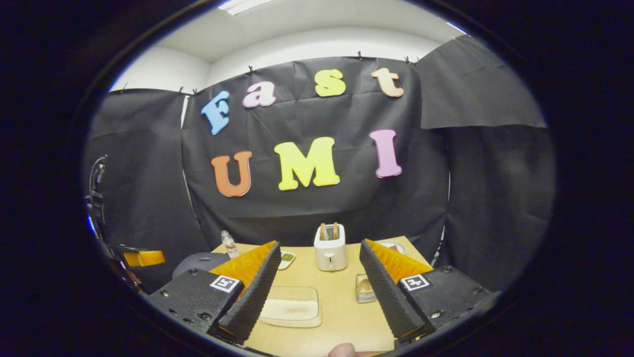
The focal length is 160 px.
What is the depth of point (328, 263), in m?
0.562
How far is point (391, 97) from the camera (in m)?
0.874
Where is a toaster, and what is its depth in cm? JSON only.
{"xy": [330, 251], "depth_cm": 55.6}
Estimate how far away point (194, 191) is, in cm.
90.3
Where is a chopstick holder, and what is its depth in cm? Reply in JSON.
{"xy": [364, 289], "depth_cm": 37.1}
